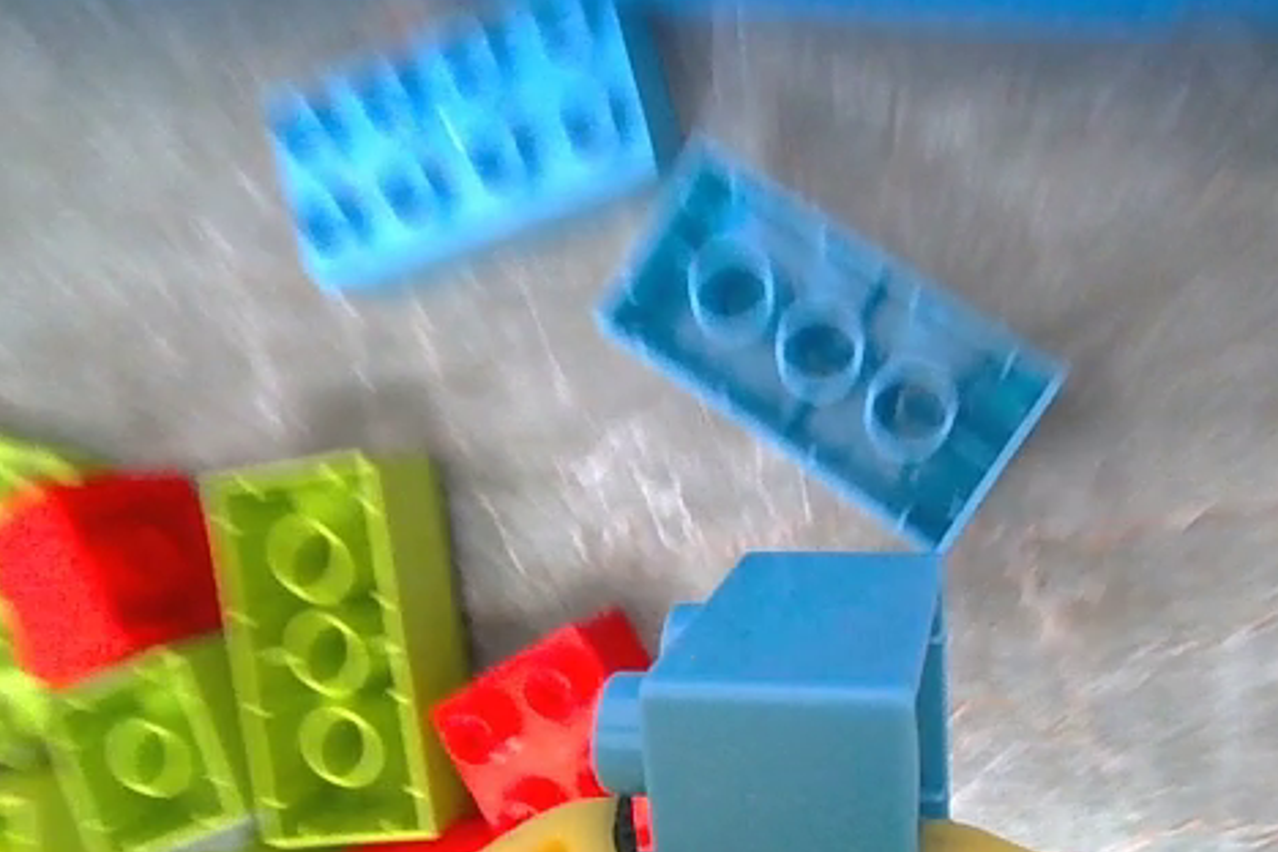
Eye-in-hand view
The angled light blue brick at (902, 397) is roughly 1.2 inches across.
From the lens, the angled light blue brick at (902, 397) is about 6.2 inches away.
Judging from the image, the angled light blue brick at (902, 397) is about 2.5 inches long.
